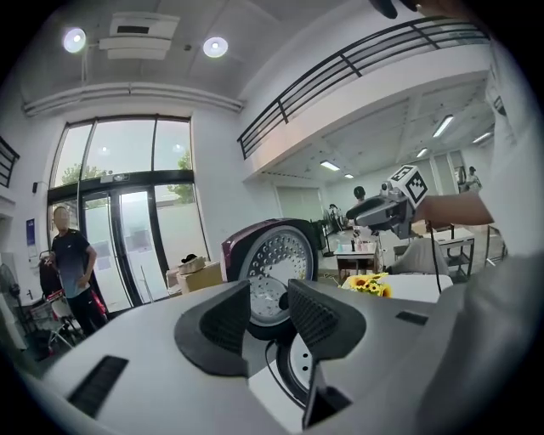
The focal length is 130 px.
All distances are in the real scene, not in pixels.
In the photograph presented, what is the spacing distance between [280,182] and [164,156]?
3498mm

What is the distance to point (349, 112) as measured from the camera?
128.2cm

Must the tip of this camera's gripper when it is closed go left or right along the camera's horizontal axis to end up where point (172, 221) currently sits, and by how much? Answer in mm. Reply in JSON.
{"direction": "left", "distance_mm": 2017}

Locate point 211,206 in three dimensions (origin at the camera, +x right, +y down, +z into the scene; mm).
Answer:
(-1251, -247, 2685)

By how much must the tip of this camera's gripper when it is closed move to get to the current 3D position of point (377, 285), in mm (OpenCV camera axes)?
(410, 206, 258)

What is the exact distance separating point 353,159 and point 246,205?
12.676 ft

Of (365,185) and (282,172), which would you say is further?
(365,185)

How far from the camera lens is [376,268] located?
5.205 ft

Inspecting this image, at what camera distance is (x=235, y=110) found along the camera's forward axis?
126.67 inches

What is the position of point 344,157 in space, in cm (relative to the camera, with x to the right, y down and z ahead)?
(242.8, -192.7, 351.0)

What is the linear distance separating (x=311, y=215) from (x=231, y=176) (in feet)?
12.289

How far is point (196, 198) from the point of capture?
2682mm

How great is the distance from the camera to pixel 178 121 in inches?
100.48

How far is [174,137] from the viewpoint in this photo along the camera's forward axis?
8.201ft

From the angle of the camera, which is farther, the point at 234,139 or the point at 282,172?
the point at 282,172

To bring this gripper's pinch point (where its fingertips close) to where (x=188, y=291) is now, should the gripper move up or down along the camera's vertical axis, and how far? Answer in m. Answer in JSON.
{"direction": "down", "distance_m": 0.842}

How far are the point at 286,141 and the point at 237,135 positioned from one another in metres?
2.046

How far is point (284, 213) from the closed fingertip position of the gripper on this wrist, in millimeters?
4213

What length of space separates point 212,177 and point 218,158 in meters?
0.591

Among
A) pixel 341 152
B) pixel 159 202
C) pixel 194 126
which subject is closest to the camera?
pixel 159 202

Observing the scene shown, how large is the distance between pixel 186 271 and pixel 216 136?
10.729ft

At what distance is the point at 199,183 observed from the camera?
2576 millimetres

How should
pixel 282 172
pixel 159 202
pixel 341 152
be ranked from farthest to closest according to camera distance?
pixel 282 172 > pixel 341 152 > pixel 159 202

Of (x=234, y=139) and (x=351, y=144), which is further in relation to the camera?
(x=234, y=139)

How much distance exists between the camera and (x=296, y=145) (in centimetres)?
207.2

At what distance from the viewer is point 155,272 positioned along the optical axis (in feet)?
6.408

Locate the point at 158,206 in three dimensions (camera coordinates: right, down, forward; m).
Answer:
(-2.276, -0.234, 2.192)
